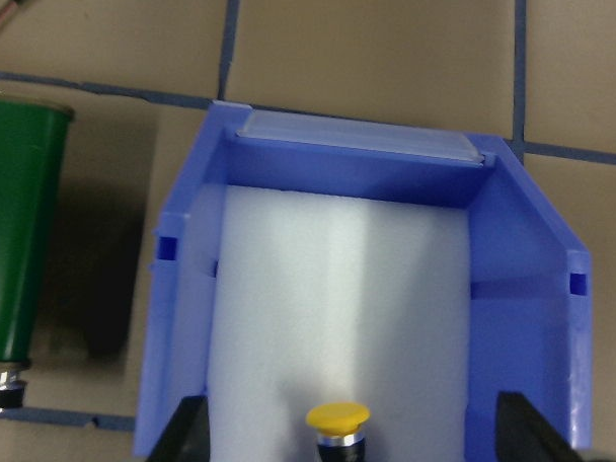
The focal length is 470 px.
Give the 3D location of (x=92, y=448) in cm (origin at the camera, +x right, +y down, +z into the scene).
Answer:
(-14.8, 15.0, 32.4)

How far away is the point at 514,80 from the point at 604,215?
5.17 inches

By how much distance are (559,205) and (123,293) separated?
0.342 metres

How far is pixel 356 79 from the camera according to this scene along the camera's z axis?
0.378 m

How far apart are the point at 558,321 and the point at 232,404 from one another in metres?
0.199

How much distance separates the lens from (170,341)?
0.204 m

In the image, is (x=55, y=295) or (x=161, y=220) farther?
(x=55, y=295)

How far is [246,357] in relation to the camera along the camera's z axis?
1.011 feet

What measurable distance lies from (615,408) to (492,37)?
309 millimetres

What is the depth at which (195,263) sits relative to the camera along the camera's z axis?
0.242m

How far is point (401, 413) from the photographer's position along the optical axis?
1.013 feet

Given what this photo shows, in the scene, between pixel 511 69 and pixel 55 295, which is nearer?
pixel 55 295

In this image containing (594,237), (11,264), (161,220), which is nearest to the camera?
(161,220)

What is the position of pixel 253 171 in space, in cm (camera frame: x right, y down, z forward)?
(-3.6, -3.9, 31.3)

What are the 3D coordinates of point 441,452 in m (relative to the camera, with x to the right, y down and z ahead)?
(0.087, 0.145, 0.306)

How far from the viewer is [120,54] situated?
369 mm

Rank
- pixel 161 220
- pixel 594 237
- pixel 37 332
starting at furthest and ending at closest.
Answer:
pixel 594 237, pixel 37 332, pixel 161 220

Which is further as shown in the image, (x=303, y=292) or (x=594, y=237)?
(x=594, y=237)

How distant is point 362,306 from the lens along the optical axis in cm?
31.8

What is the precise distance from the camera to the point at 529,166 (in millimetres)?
376

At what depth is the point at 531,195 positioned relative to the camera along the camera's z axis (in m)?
0.263

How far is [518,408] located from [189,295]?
0.157 m

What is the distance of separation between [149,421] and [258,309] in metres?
0.124
